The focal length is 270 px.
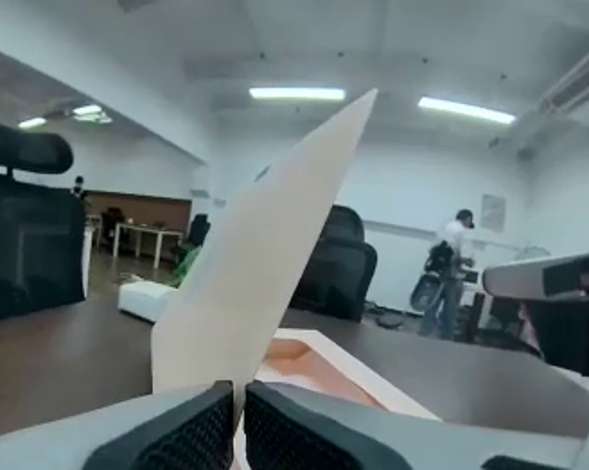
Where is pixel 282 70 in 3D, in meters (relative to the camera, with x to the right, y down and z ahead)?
(-0.085, -2.388, 3.661)

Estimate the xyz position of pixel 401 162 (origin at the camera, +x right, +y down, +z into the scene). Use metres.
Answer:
(1.717, -1.147, 4.297)

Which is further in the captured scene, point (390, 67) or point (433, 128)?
point (433, 128)

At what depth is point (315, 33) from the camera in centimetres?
290.0

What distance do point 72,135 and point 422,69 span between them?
6870mm

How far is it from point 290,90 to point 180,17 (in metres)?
1.645

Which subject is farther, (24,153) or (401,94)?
(401,94)

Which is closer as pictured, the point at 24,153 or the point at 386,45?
the point at 24,153

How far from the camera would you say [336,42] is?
3.010 m

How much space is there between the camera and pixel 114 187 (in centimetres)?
479.0

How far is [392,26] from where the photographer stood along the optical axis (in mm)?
2625

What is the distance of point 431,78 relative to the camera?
3328 mm

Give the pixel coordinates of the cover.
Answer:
[266,239]

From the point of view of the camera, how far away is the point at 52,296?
0.580m

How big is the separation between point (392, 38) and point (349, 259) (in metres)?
3.025

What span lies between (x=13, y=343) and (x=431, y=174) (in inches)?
192.59

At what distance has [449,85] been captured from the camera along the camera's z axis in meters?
3.367

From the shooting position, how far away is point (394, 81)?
11.655ft
